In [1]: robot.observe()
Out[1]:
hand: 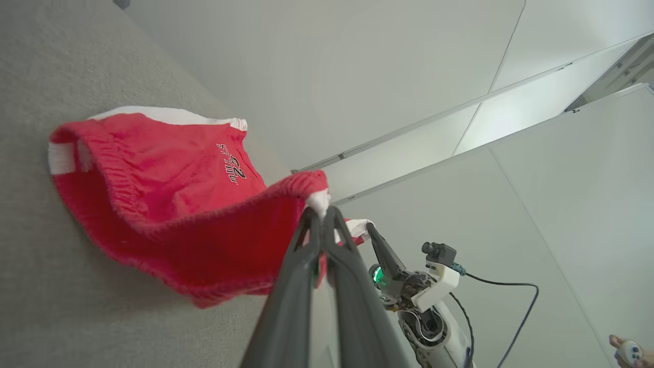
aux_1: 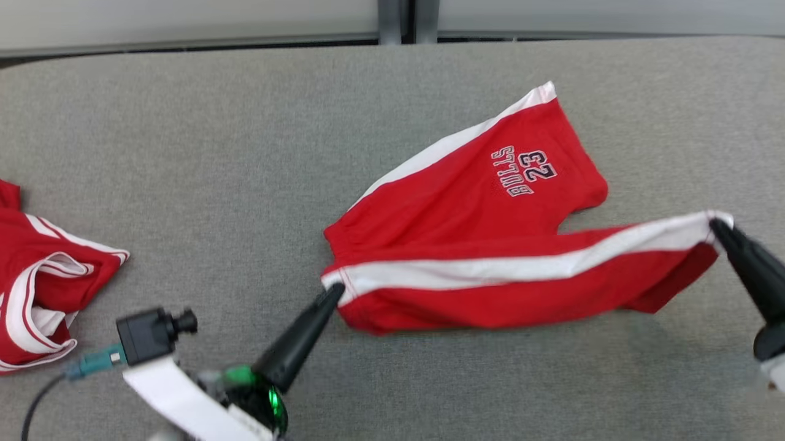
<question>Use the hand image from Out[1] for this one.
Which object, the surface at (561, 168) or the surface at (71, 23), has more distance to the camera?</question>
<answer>I think the surface at (561, 168).</answer>
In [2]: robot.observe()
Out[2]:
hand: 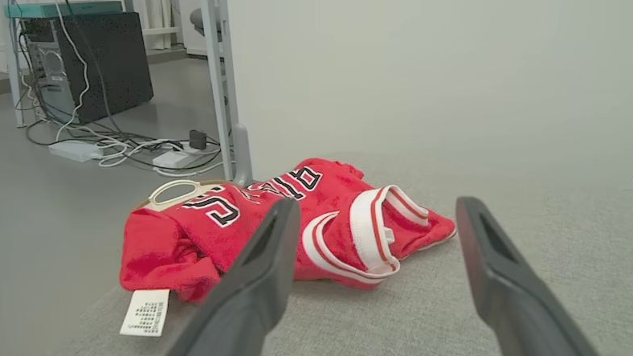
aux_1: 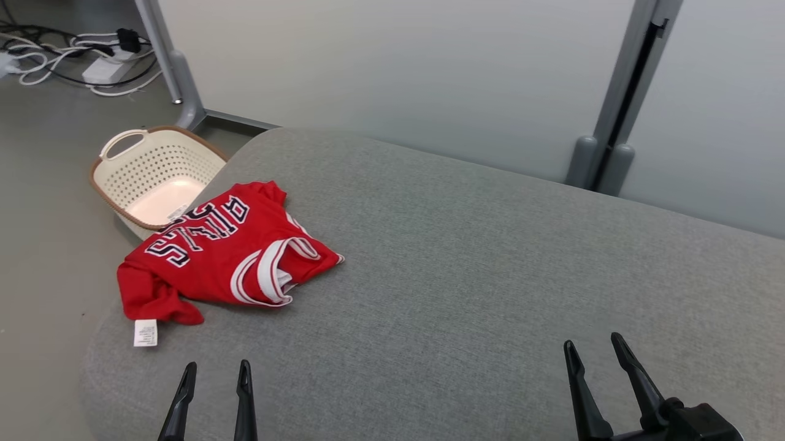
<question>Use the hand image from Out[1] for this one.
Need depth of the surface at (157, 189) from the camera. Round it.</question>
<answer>Approximately 0.20 meters.</answer>
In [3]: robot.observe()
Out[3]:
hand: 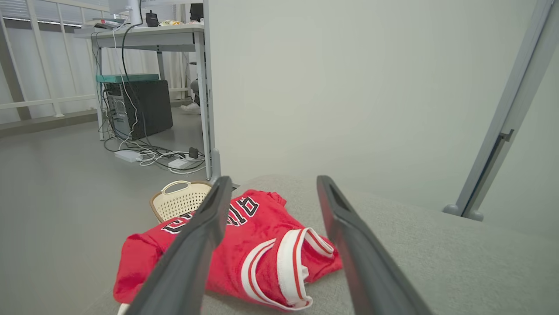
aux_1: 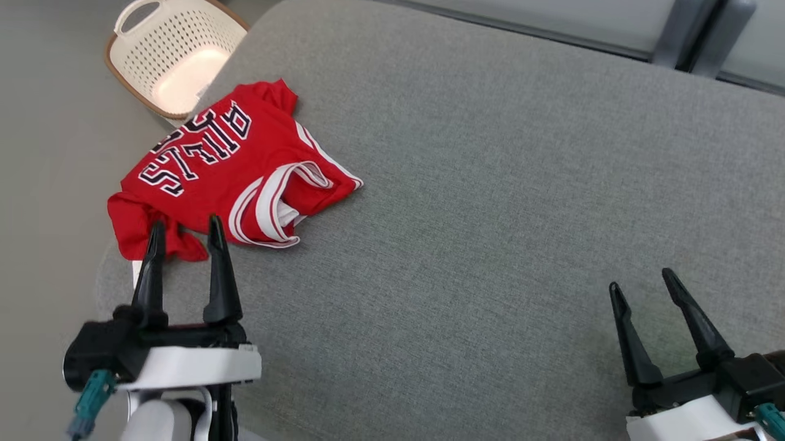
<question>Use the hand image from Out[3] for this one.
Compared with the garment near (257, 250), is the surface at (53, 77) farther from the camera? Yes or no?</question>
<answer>Yes.</answer>
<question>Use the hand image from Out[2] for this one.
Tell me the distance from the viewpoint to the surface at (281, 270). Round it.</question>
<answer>0.09 meters, roughly.</answer>
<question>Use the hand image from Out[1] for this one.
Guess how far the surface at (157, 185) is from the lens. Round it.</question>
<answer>That's 0.20 meters.</answer>
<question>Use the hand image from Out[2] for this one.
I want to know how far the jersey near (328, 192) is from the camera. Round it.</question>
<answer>Roughly 0.39 meters.</answer>
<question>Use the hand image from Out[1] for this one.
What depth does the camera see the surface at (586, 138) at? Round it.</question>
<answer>Looks like 1.06 meters.</answer>
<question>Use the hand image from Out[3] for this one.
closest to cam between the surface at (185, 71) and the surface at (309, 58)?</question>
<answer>The surface at (309, 58) sits closer.</answer>
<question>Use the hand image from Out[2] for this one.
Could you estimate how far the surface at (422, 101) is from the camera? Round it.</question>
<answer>Maybe 0.87 meters.</answer>
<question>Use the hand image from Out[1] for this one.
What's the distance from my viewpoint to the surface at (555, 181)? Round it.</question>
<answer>The depth is 1.05 meters.</answer>
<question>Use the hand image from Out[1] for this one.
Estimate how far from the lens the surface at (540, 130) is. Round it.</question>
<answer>Looks like 1.10 meters.</answer>
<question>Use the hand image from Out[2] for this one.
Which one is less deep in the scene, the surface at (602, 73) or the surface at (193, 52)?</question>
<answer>The surface at (602, 73) is the nearer one.</answer>
